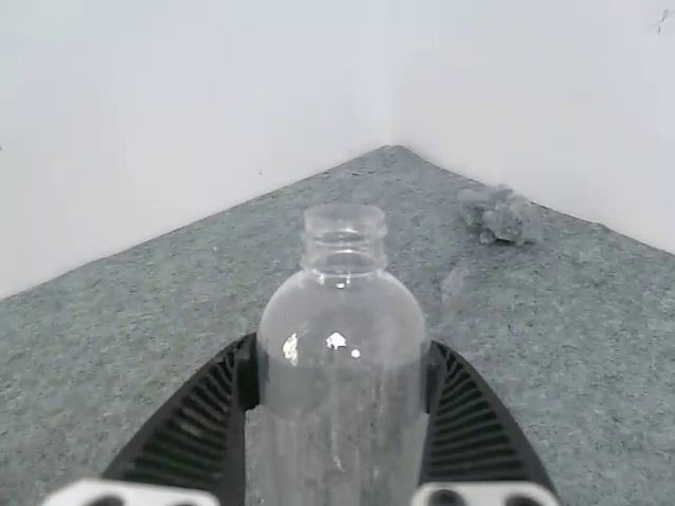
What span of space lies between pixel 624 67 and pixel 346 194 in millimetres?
286

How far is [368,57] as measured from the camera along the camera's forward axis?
0.565m

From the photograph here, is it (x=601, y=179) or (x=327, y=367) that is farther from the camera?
(x=601, y=179)

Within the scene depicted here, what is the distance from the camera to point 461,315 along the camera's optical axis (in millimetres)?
366

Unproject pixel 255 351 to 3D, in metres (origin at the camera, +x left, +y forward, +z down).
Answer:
(0.024, 0.124, 0.026)

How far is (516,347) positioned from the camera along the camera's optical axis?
335 millimetres

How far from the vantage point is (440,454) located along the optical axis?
0.300 feet

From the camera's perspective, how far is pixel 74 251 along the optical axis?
1.501 ft

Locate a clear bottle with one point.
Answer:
[343,317]

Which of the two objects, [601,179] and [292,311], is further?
[601,179]

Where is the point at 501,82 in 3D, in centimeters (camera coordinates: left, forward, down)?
(-15.1, 46.9, -16.8)

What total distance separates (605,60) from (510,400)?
0.281 meters

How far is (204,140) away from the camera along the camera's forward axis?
48.7 cm

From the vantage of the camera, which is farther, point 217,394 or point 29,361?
point 29,361

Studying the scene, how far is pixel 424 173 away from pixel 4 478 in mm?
473

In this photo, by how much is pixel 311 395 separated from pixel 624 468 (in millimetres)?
228

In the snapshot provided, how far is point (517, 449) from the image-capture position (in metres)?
0.087

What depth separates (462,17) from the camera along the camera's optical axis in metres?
0.472
